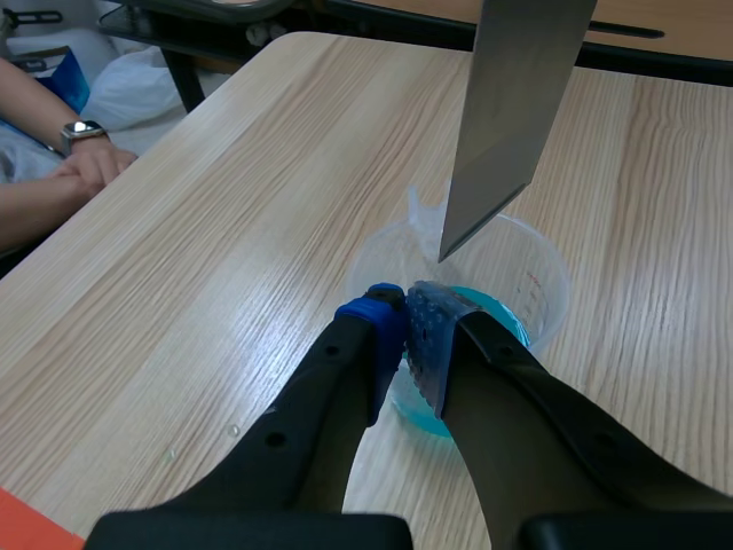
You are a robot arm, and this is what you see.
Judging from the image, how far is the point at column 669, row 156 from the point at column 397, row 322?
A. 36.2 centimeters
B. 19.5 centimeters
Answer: A
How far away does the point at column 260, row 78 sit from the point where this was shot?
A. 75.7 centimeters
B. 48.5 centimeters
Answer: B
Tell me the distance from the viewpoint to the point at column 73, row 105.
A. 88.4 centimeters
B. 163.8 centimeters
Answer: B
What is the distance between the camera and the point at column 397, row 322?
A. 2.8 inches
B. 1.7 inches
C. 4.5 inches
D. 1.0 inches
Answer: C
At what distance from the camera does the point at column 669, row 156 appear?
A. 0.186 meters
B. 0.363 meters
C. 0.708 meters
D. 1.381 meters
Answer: B
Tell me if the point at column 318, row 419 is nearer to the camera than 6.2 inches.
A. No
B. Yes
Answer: B
